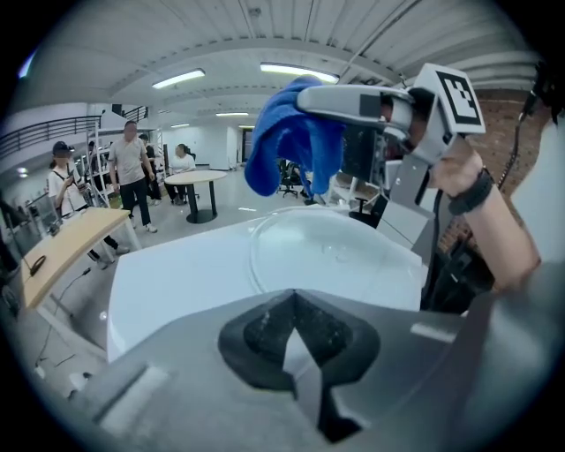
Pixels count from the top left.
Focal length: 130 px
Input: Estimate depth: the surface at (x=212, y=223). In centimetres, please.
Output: roughly 205.0 centimetres
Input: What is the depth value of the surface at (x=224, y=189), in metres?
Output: roughly 3.473 metres
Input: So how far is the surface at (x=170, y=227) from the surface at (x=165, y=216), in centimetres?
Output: roughly 49.7 centimetres
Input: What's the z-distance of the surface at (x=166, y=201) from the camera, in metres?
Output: roughly 2.525 metres
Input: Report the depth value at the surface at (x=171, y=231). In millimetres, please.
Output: roughly 1701 millimetres
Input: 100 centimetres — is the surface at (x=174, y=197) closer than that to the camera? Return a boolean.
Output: false
